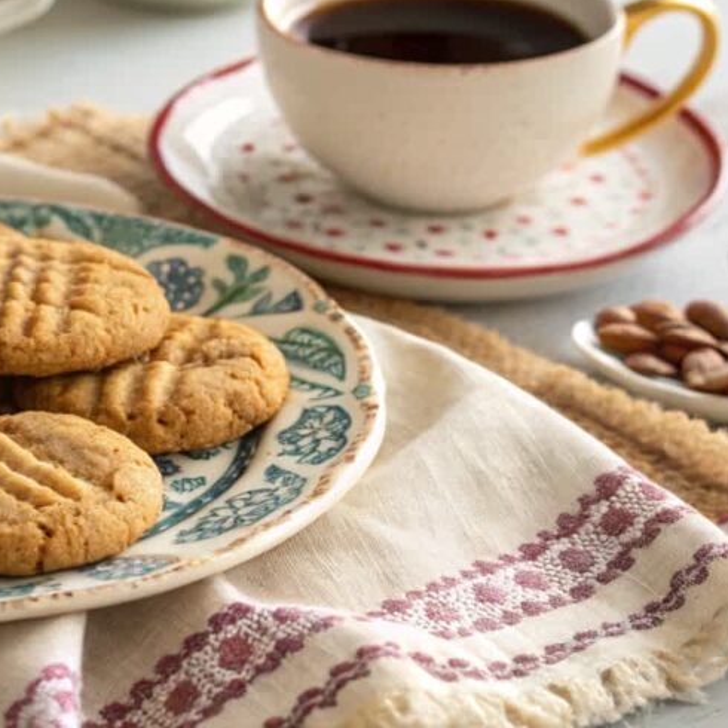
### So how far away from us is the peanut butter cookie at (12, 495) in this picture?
59.6 cm.

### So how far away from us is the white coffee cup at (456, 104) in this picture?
74.8 cm.

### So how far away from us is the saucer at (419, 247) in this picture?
76.5 cm.

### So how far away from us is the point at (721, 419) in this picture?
69.1 cm.

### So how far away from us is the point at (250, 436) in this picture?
65.2 cm.

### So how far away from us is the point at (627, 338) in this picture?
71.3 cm.

